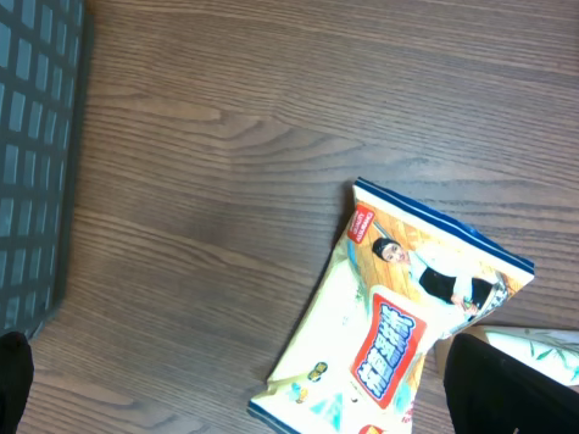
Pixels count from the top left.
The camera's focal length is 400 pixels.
Q1. left or right for the bag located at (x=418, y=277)
Use a full sentence.
A1. To reach the bag, the hand has to go right.

Q2. how far ahead along the gripper direction is the bag
Measure in mm. Use a full sentence.
A2. The bag lies ahead of the gripper tips, along the gripper axis, by 164 millimetres.

